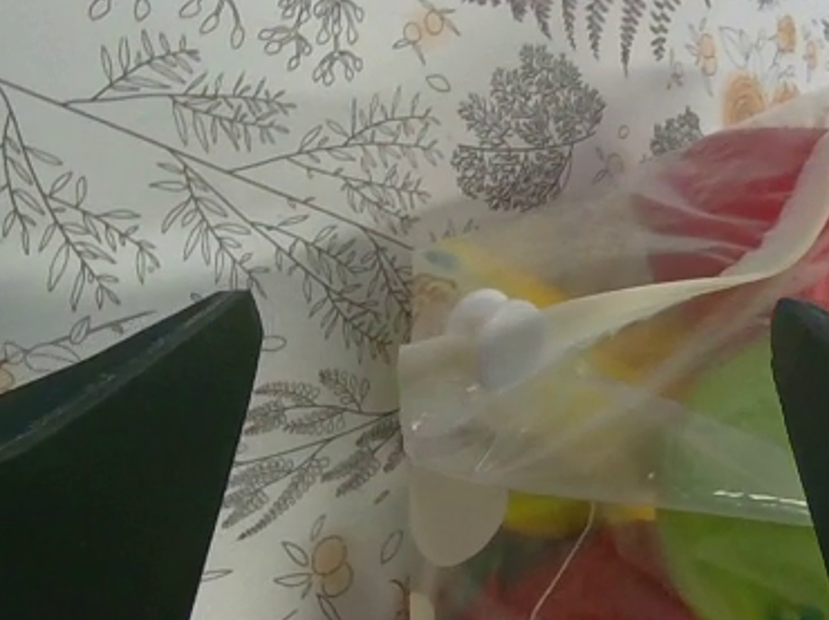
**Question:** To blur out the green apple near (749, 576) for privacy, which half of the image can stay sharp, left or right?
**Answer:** left

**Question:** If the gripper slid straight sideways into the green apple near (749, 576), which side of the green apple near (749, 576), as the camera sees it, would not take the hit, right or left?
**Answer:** right

